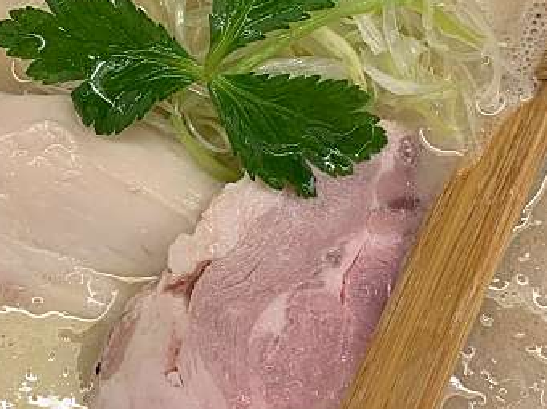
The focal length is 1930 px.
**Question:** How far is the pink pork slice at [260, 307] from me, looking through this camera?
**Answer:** Somewhere near 33.9 cm.

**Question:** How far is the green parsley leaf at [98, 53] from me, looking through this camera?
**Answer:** Somewhere near 34.3 cm.

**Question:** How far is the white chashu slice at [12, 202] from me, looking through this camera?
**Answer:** Somewhere near 35.1 cm.

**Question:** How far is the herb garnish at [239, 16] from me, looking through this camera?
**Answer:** Somewhere near 34.1 cm.

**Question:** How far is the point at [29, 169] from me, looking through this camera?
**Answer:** Somewhere near 34.8 cm.

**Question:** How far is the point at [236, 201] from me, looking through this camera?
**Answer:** Somewhere near 34.1 cm.

